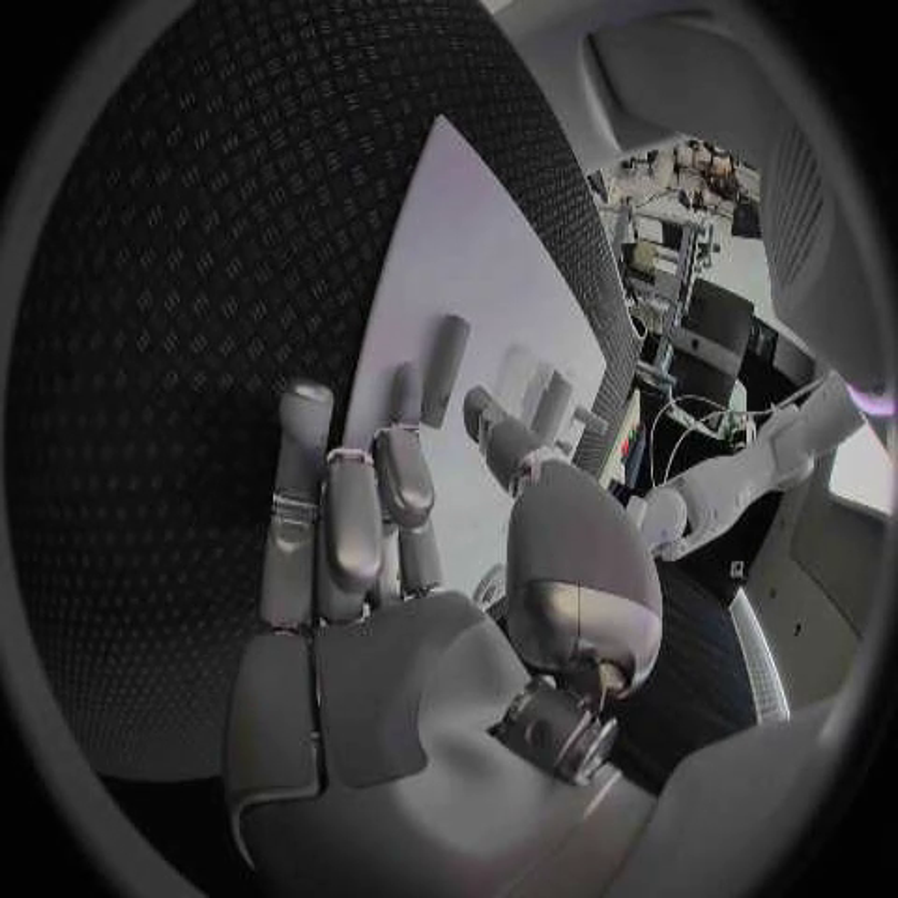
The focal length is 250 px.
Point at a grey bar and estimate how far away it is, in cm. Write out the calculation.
Position in the image: (449, 365)
Edge pixels: (424, 365), (457, 375)
Size in pixels = sqrt((457 - 424)^2 + (375 - 365)^2) = 34 px
Actual size: about 1.9 cm
Distance from the camera = focal length * actual size / size in pixels = 250 * 1.9 / 34 = 14.0 cm
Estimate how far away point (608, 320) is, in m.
0.307
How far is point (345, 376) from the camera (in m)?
0.111
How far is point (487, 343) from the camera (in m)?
0.156
